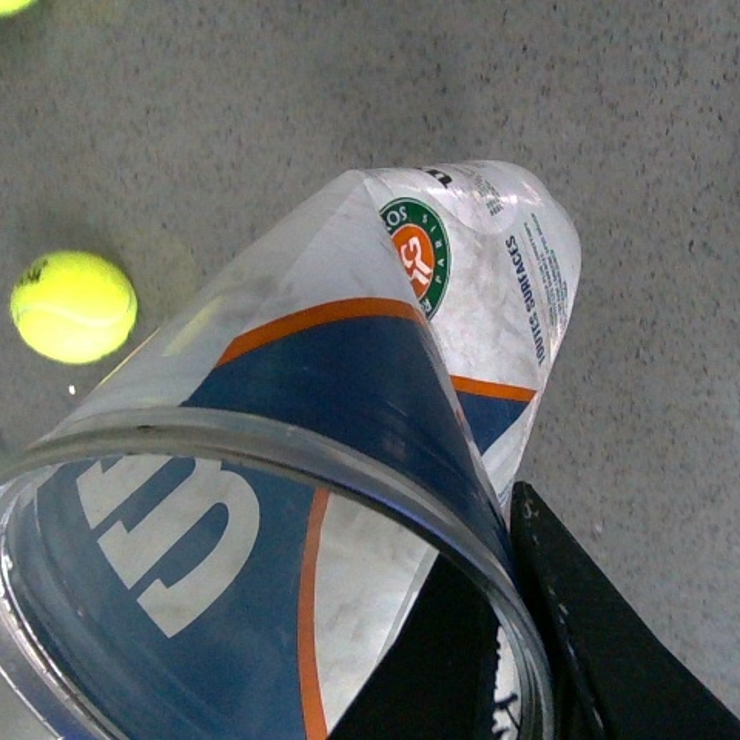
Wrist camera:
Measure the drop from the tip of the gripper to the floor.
9.9 in
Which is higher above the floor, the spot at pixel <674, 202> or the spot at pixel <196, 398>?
The spot at pixel <196, 398>
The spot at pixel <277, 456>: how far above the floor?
11.2 in
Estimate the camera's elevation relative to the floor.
13.1 in
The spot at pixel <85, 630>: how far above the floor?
11.1 in
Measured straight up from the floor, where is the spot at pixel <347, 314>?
10.1 in
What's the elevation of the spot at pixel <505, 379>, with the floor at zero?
7.6 in
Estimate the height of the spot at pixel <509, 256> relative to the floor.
6.4 in
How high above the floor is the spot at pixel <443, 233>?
7.2 in
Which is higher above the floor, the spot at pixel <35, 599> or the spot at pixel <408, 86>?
The spot at pixel <35, 599>
